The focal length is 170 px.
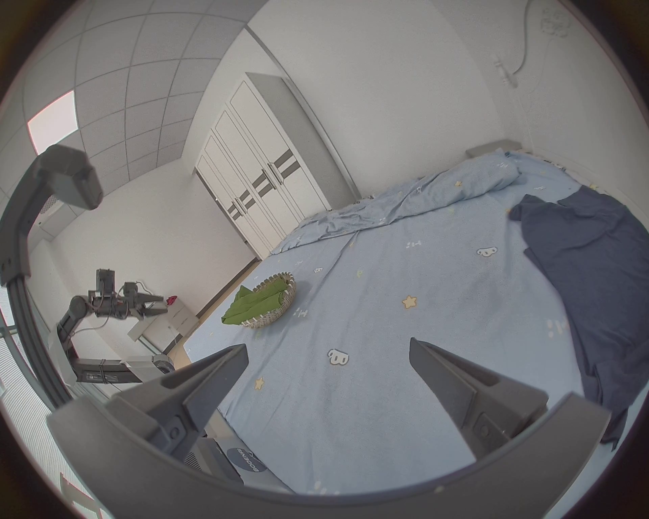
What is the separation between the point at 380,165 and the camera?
1.551 metres

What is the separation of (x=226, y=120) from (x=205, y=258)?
263.4 cm

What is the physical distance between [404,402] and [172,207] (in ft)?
13.734

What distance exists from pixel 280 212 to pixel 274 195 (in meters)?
0.194

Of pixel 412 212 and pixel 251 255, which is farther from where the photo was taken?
pixel 251 255

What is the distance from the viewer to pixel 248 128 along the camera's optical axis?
1338 millimetres

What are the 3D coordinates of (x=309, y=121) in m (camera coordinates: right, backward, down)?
(-0.147, -1.512, -1.423)

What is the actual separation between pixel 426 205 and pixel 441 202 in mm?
67

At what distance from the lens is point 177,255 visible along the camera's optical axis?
107.14 inches

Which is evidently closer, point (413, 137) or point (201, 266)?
point (413, 137)

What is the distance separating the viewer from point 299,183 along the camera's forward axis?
151.8 centimetres

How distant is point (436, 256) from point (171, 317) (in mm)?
3536

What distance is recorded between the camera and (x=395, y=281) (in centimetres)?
44.7

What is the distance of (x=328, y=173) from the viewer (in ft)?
5.220

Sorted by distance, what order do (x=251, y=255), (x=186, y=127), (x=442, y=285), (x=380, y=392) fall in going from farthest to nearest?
(x=251, y=255)
(x=186, y=127)
(x=442, y=285)
(x=380, y=392)

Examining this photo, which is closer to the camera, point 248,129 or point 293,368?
point 293,368

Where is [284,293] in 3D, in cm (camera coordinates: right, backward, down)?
(-13.0, -57.7, 11.2)

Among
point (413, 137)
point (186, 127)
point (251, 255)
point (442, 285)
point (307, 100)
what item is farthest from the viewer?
point (251, 255)

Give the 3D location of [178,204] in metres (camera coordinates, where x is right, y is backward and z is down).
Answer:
(-2.910, -2.802, -1.118)

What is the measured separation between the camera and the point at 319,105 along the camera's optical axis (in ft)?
4.577

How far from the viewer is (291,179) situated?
1.522 m

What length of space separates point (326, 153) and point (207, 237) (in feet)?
9.662

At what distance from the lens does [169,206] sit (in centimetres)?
266.7
